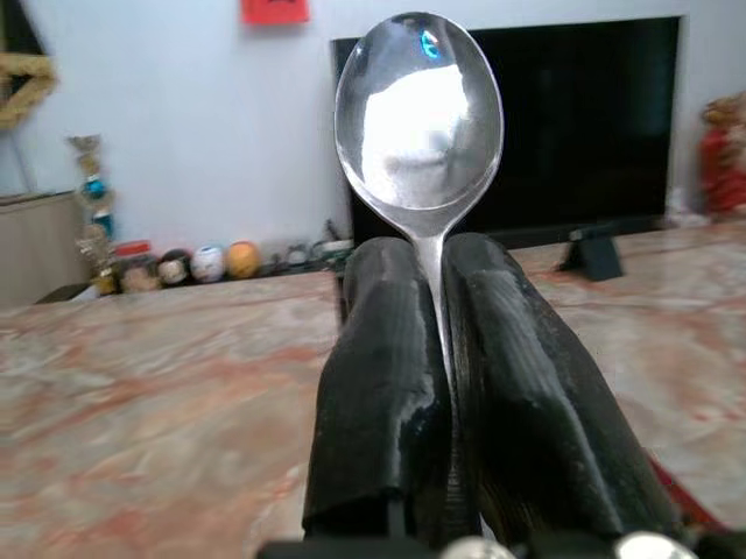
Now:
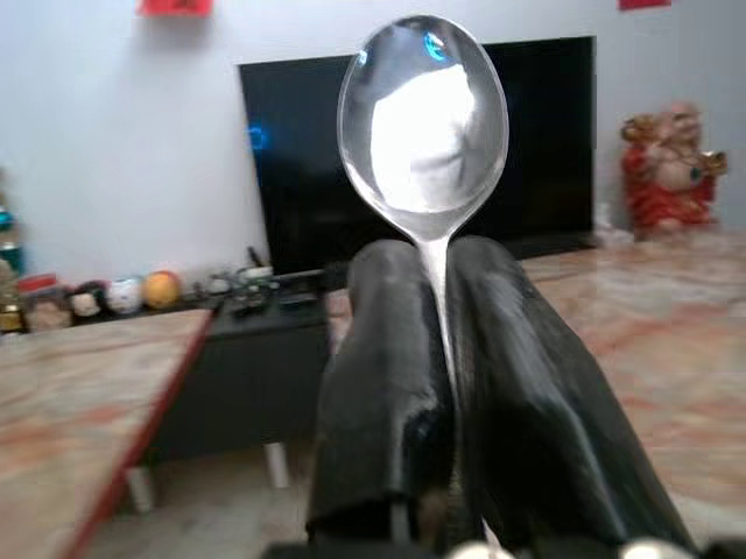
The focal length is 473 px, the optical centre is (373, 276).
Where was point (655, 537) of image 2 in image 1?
on the gripper
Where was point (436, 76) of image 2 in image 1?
moved
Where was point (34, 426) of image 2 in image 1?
[230, 363]
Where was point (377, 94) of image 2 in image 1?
moved
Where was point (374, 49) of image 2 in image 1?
moved
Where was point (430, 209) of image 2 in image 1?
moved
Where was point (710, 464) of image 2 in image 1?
out of view
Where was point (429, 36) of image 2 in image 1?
moved
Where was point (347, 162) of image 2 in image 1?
moved
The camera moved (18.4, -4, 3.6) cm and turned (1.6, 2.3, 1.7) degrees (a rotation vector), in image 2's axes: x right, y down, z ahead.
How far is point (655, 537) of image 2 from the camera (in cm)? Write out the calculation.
Same point in image 1: it moves with the camera, so can't triangulate
Depth: about 5.4 cm
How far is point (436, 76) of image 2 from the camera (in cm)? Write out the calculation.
Same point in image 1: it moved, so can't triangulate
Depth: about 11.1 cm
